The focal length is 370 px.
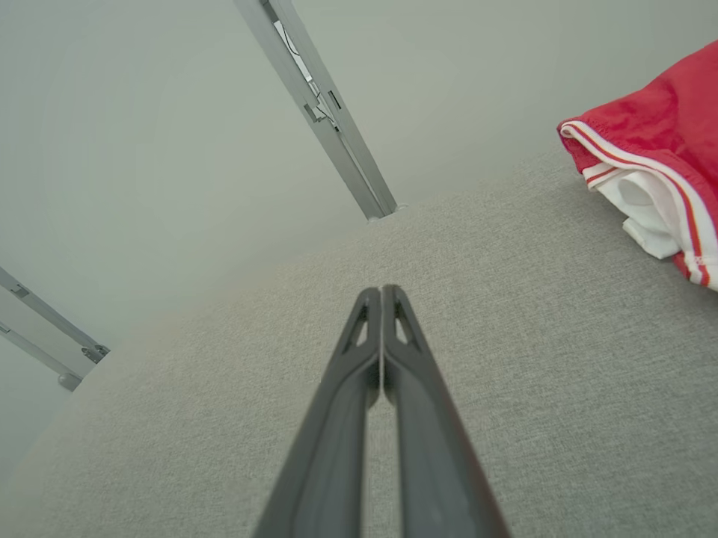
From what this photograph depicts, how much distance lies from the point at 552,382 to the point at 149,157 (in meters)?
0.841

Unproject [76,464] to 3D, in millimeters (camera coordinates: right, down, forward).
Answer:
(-311, 216, 404)

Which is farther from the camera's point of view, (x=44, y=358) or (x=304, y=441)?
(x=44, y=358)

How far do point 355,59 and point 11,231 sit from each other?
0.953 m

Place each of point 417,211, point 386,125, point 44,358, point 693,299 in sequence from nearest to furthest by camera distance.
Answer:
point 693,299
point 417,211
point 386,125
point 44,358

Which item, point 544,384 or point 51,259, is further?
point 51,259

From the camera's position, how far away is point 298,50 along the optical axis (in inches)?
25.04

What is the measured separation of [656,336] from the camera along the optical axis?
0.196m

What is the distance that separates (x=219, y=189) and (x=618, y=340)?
778 mm

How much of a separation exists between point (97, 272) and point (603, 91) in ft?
3.984

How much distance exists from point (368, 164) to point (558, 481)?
658 mm

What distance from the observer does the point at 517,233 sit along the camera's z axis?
31.4 cm

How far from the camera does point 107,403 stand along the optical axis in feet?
1.556

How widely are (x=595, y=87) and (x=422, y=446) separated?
0.768 m

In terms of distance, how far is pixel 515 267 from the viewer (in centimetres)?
28.5

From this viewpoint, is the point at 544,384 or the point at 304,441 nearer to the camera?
the point at 304,441

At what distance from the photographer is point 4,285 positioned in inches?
40.30

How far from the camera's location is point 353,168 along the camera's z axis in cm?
75.3

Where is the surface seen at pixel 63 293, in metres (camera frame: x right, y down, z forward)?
(-0.829, 0.069, 1.042)

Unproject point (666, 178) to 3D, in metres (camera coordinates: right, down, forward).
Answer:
(0.183, -0.054, 0.210)

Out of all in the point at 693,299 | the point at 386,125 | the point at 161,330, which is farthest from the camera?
the point at 386,125

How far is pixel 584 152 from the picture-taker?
0.898 ft

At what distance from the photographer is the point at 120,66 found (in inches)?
26.34
